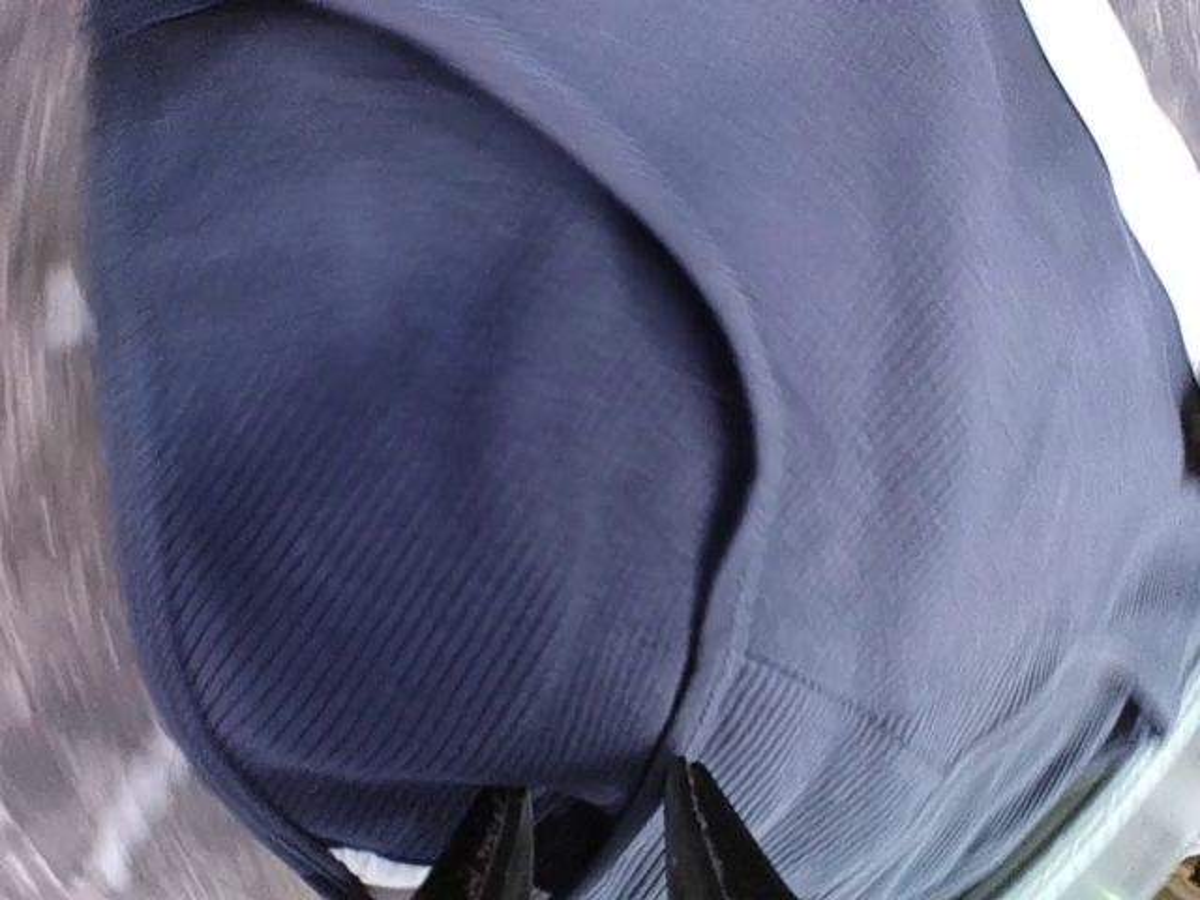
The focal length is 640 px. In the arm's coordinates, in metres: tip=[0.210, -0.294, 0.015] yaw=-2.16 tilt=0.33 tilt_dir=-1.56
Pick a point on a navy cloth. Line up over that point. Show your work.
Navy cloth: pixel (614, 389)
Spot straight below the gripper: (598, 792)
Offset right in the picture ≈ 0.004 m
Offset up in the picture ≈ 0.062 m
Picture right, in the arm's axes = (cos(yaw), sin(yaw)) = (cos(-2.16), sin(-2.16)) = (-0.556, -0.831)
Picture up, in the arm's axes = (-sin(yaw), cos(yaw)) = (0.831, -0.556)
Move = offset right × picture right + offset up × picture up = 0.004 × (-0.556, -0.831) + 0.062 × (0.831, -0.556) = (0.049, -0.038) m
Goal = tip + move = (0.210, -0.294) + (0.049, -0.038) = (0.259, -0.332) m
Distance to move = √(0.049² + (-0.038)²) = 0.062 m
Lined up already (within 0.02 m)? 0.062 ≥ 0.02, so no
